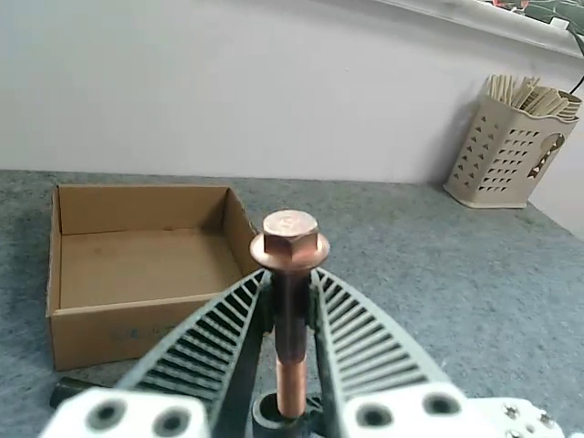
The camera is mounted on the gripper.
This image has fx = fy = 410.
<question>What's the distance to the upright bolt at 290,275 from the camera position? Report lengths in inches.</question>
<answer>4.6 inches.</answer>
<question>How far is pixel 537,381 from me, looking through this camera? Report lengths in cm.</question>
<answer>36.0 centimeters.</answer>
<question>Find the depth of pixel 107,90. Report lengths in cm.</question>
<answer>42.3 centimeters.</answer>
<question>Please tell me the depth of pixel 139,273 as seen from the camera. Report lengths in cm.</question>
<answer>35.0 centimeters.</answer>
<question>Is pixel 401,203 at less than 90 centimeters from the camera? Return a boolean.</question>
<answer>True</answer>
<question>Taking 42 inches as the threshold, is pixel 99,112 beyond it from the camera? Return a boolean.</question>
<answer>False</answer>
